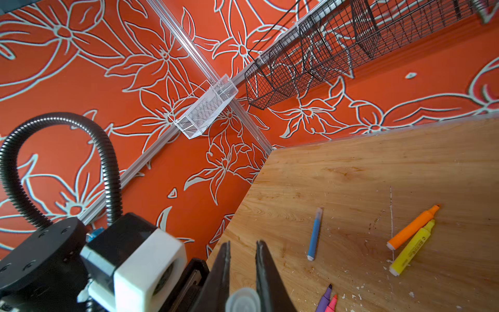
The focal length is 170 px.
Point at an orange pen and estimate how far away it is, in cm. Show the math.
Position in the image: (427, 216)
Edge pixels: (388, 248), (439, 205)
Size in pixels = sqrt((439 - 388)^2 + (248 - 205)^2) = 67 px
Real size: about 12.2 cm
Distance = focal length * real size / size in pixels = 170 * 12.2 / 67 = 31.0 cm
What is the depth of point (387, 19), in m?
0.388
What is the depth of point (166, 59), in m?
0.730
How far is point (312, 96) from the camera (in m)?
0.637
